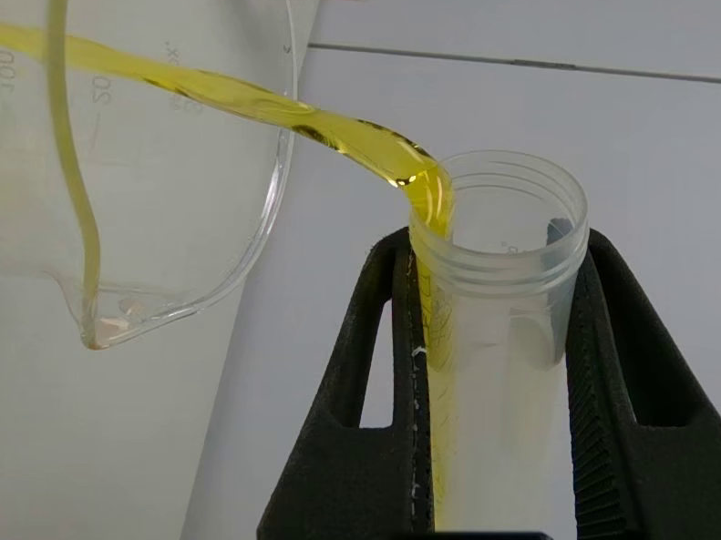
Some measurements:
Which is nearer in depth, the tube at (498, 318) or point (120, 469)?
tube at (498, 318)
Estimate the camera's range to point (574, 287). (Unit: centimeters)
14.5
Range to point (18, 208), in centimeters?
21.0
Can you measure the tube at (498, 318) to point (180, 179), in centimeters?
20.5
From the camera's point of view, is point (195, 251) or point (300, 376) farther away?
point (300, 376)
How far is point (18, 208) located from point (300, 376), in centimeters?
20.5
